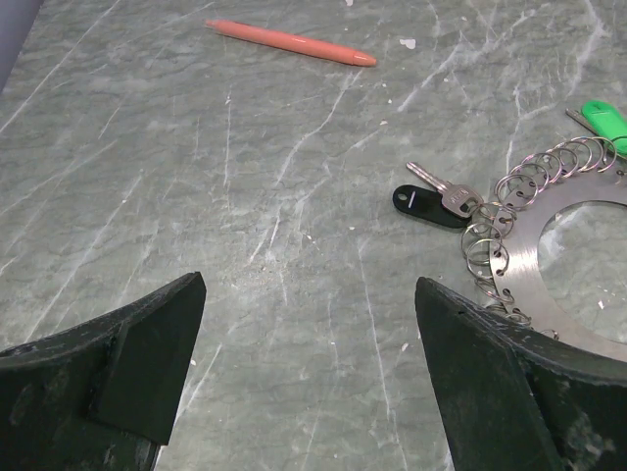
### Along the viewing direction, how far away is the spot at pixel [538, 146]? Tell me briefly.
Somewhere near 25 cm.

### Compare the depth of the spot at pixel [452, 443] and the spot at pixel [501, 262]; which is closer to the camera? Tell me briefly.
The spot at pixel [452, 443].

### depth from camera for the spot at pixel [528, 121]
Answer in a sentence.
The depth is 26 cm.

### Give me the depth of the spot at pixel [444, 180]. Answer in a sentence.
The spot at pixel [444, 180] sits about 25 cm away.

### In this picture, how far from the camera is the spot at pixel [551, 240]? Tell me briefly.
Roughly 23 cm.

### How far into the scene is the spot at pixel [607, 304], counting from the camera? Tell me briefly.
21 cm or so.

